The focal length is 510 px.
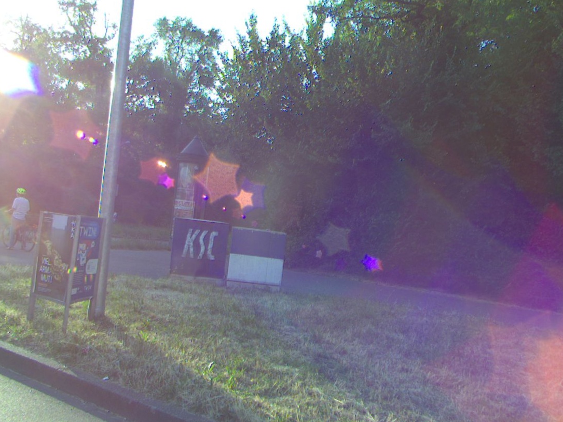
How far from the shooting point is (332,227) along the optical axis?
17.4 m

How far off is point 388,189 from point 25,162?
3482 cm

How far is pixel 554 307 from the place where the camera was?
45.8 ft

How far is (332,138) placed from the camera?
16.0 meters

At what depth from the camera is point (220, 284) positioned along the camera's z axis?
34.5 ft

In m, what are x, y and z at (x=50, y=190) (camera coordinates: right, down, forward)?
(-19.96, -1.72, 44.46)

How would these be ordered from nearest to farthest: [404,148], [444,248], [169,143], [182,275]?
[182,275] → [404,148] → [444,248] → [169,143]

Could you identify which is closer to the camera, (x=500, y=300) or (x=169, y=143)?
(x=500, y=300)

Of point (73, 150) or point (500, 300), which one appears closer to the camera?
point (500, 300)

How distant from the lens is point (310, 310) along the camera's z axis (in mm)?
8223

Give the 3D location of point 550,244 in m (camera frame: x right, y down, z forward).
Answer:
(7.43, 0.92, 14.06)

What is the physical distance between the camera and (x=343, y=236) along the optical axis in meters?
17.1

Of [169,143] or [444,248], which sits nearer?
[444,248]

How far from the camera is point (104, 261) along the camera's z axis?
19.1 ft

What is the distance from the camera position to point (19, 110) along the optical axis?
38.2 m

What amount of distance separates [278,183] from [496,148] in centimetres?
766

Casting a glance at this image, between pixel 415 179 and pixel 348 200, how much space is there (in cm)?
233

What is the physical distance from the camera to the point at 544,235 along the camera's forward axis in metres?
14.1

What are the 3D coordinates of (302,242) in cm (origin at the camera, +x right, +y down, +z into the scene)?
(74, 107, 1796)

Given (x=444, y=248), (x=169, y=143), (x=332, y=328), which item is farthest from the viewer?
(x=169, y=143)

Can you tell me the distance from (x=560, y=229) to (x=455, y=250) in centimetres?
286

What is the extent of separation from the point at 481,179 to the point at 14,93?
37.9 metres

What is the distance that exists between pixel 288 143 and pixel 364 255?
4589 mm
